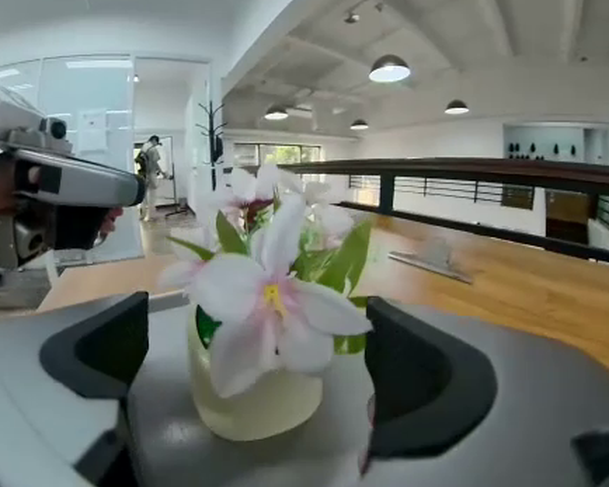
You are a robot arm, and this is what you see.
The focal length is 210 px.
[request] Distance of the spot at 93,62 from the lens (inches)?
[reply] About 39.5 inches
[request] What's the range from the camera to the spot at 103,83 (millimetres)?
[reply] About 1173 millimetres
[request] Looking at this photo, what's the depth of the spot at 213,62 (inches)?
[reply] About 70.5 inches
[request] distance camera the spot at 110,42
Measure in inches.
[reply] About 39.4 inches
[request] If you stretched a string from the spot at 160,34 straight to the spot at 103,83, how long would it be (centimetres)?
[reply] About 91.1 centimetres
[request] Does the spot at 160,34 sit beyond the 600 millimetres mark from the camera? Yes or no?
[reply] Yes
